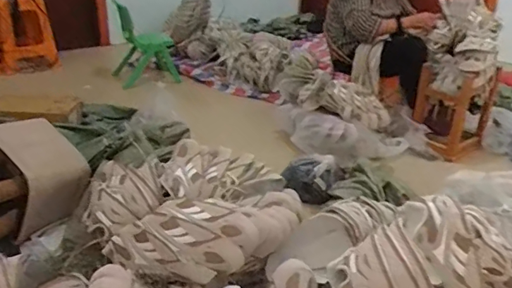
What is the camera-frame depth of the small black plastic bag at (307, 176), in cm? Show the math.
Edge pixels: (280, 175), (342, 175)
Actual size across the line of sight ≈ 22.9 cm
Size in pixels = 342 − 280 = 62 px
Focal length ≈ 480 px
Distance from the camera = focal length × actual size / size in pixels = 480 × 22.9 / 62 = 177.3 cm
